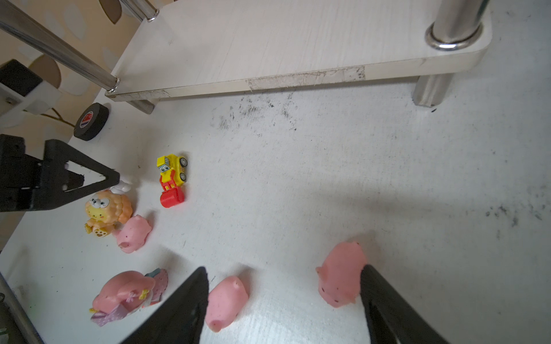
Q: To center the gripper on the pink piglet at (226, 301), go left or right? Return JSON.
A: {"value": "left"}
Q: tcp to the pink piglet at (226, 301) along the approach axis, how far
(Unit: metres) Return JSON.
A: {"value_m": 0.045}
